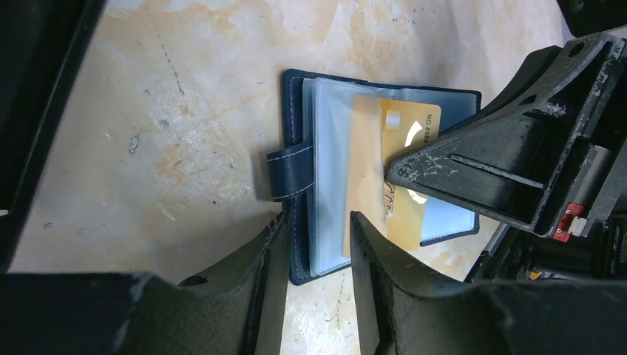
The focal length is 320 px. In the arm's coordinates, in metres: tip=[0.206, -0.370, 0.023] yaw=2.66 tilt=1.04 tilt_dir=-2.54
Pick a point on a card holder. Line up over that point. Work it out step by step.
Card holder: pixel (290, 162)
Going straight down, the gripper lands at: (314, 218)
Error right in the picture ≈ -0.014 m
Error up in the picture ≈ 0.027 m
Picture right, in the arm's axes = (cos(yaw), sin(yaw)) = (cos(2.66), sin(2.66)) = (-0.886, 0.463)
Picture up, in the arm's axes = (-sin(yaw), cos(yaw)) = (-0.463, -0.886)
Move = error right * picture right + error up * picture up = -0.014 * (-0.886, 0.463) + 0.027 * (-0.463, -0.886) = (0.000, -0.030) m
New position = tip + move = (0.206, -0.370) + (0.000, -0.030) = (0.206, -0.400) m
Distance to move = sqrt(0.000^2 + (-0.030)^2) = 0.030 m
Lined up before the move (within 0.02 m)? 0.030 >= 0.02, so no
